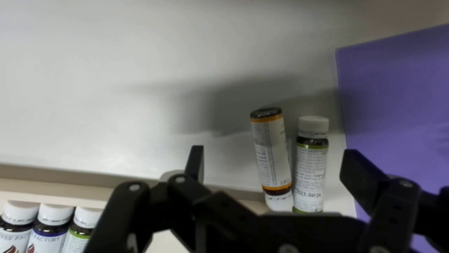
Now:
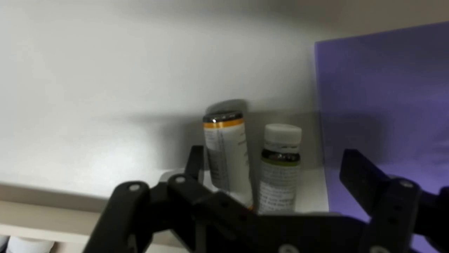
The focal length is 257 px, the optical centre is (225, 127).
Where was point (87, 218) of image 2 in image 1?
hidden
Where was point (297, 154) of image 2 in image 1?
[326, 139]
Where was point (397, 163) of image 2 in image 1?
[409, 143]
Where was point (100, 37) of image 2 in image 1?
[168, 56]
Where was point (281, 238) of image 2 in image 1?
on the gripper
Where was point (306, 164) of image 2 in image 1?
[333, 144]
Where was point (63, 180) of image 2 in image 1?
[143, 168]
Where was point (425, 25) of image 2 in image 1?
[428, 27]
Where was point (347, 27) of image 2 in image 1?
[362, 34]
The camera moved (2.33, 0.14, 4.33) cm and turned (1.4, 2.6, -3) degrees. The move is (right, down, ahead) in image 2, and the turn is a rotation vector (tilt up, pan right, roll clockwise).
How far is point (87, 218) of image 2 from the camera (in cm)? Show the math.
Same point in image 1: hidden, so can't triangulate
Depth ≈ 15.6 cm
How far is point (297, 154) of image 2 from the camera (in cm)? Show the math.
Same point in image 1: (326, 139)
Lens distortion: small
Without the rotation = (326, 139) rotated by (-1.4, -2.6, 3) degrees = (312, 150)
Disparity in x = 312 - 297 = 15 px
Pixels from centre = 312 - 225 = 87 px
Depth = (focal length · move right - pixels from centre · move ahead) / disparity = (257 · 2.33 - 87 · 4.33) / 15 = (598.81 - 376.71) / 15 = 222.1 / 15 = 14.8 cm
